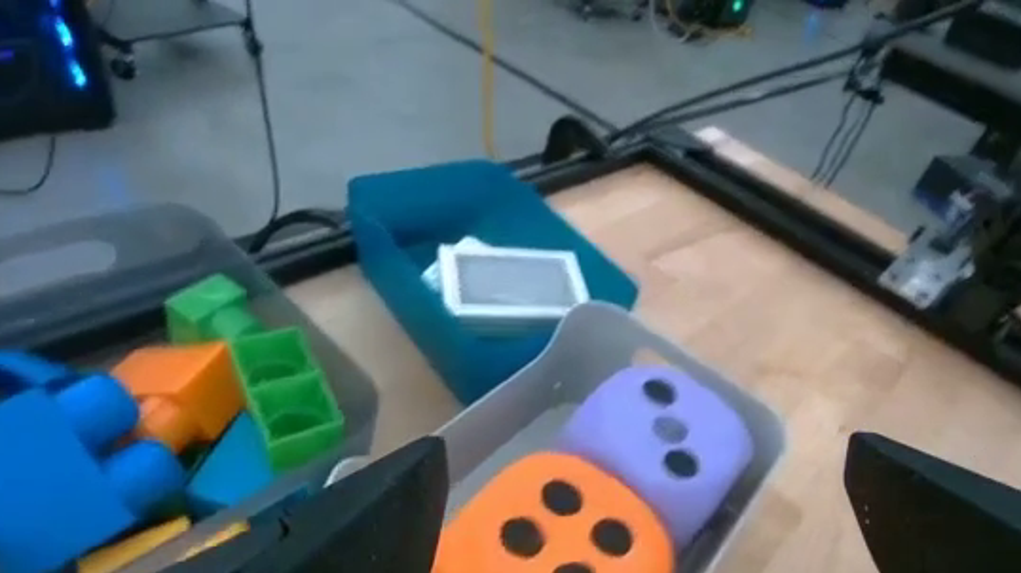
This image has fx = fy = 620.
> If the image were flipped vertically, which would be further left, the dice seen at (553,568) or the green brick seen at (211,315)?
the green brick
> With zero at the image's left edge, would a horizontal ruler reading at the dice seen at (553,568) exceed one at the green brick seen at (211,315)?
yes
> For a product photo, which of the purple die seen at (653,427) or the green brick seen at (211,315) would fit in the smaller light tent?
the green brick
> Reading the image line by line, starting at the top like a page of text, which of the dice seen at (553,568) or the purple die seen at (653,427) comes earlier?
the purple die
